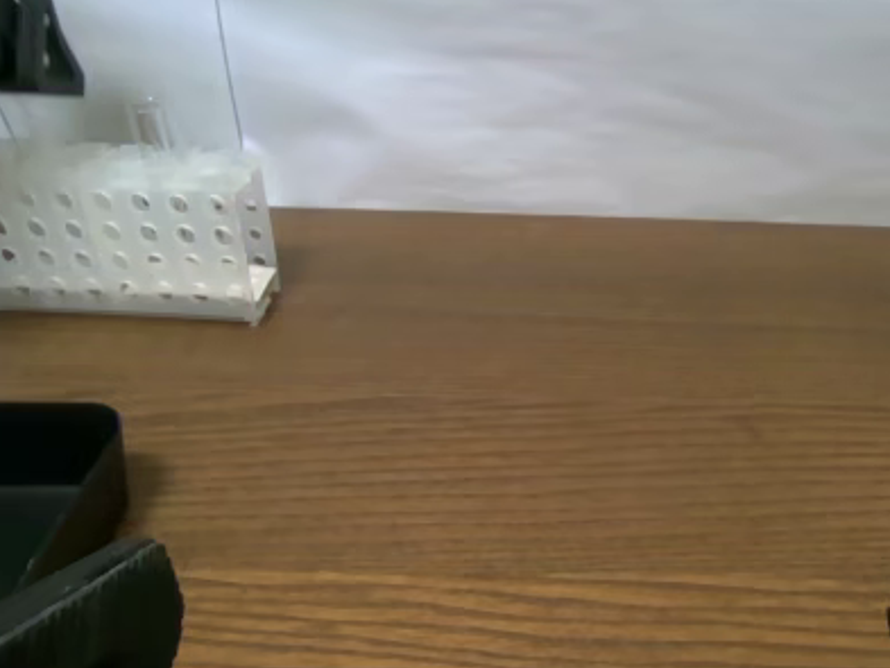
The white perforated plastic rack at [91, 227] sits 17.0in from the gripper's fingertips.
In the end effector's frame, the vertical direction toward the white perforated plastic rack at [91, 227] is down.
